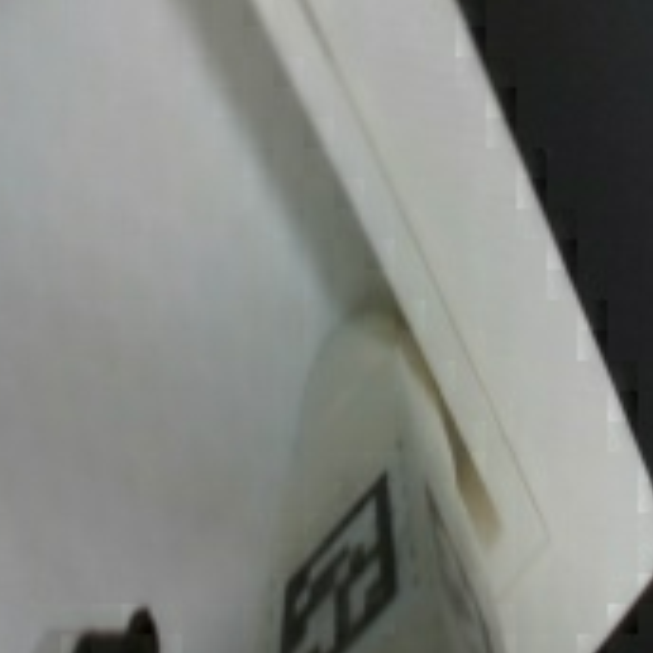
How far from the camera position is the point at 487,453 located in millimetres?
121

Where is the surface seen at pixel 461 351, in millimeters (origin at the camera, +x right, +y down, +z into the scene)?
(27, 3, 118)

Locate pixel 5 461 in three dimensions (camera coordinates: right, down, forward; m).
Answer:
(-0.078, 0.019, 0.152)

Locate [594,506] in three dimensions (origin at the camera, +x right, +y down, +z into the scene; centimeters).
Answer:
(5.6, 2.1, 12.2)

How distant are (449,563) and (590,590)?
57 mm

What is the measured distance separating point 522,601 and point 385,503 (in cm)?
5.0

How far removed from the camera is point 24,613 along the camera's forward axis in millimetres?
159

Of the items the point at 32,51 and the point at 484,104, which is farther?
the point at 32,51

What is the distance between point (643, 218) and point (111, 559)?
141 mm

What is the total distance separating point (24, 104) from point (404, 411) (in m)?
0.093

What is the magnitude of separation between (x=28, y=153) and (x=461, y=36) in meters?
0.096

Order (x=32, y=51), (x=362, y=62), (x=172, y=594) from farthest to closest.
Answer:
(x=172, y=594) → (x=32, y=51) → (x=362, y=62)

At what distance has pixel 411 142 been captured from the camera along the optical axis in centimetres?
11.1

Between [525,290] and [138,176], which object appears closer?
[525,290]

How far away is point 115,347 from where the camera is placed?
0.147 metres

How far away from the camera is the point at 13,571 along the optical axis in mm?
157

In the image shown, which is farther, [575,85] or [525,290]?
[575,85]

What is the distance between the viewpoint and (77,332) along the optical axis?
0.147 m

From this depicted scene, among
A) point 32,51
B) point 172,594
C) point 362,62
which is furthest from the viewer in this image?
point 172,594

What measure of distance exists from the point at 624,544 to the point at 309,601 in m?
0.073

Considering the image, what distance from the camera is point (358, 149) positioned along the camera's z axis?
0.365 feet

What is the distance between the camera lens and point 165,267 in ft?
0.472

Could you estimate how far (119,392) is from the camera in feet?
0.489
